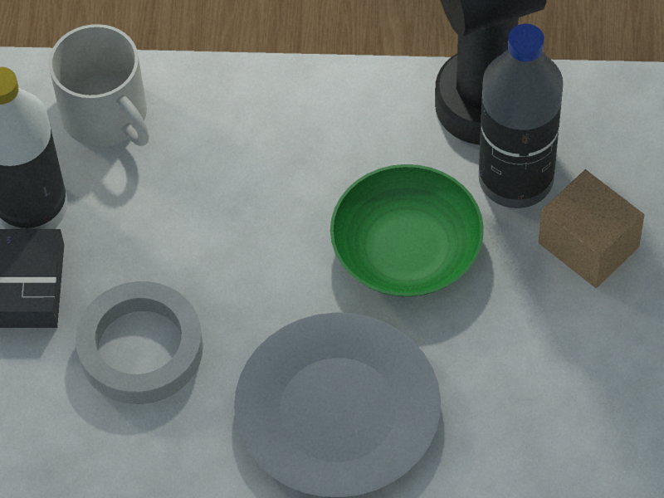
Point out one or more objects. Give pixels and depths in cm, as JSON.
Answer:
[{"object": "plate", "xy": [337, 404], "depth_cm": 207.4}]

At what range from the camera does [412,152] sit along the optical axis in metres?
2.208

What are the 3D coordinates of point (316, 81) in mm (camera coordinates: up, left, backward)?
(158, 14, -2251)

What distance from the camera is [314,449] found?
2.053 m

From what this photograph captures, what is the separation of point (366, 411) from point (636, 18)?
1.238 metres

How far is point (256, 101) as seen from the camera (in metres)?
2.242

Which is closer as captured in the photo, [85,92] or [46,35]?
[85,92]

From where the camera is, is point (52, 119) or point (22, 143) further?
point (52, 119)

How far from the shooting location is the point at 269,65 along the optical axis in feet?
7.421

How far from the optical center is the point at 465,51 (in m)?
2.126

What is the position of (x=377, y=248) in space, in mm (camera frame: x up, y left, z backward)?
(0, -41, -2152)

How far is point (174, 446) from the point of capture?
2063 mm

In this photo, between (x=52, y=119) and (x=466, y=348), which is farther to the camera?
(x=52, y=119)

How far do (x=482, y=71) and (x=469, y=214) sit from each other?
129mm

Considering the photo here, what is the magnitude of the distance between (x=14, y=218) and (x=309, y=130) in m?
0.287

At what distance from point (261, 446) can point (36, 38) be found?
4.135 feet

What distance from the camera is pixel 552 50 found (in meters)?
3.141

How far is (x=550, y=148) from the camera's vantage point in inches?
83.06
